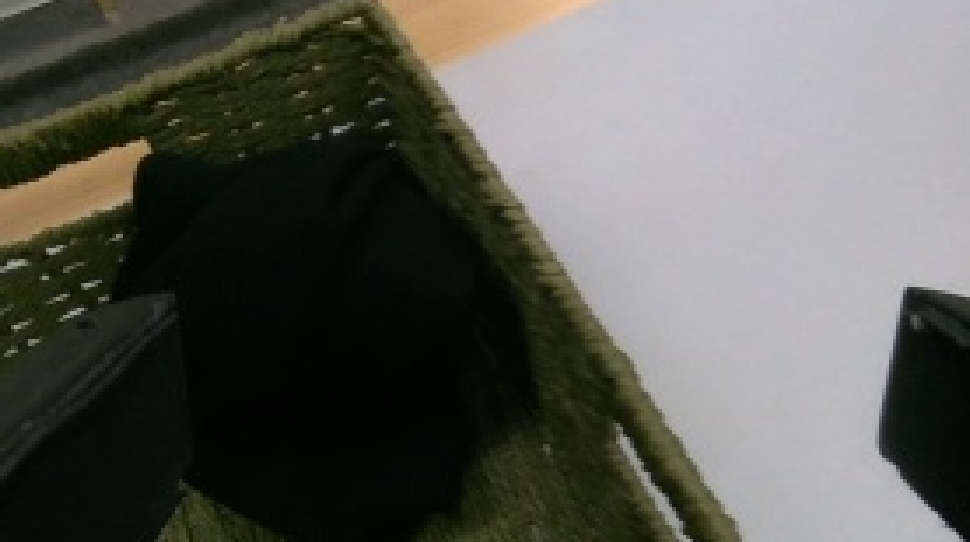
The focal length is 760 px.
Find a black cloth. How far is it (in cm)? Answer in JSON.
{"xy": [313, 260], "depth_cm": 19.7}
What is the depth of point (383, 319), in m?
0.21
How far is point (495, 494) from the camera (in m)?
0.28
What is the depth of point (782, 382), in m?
0.30
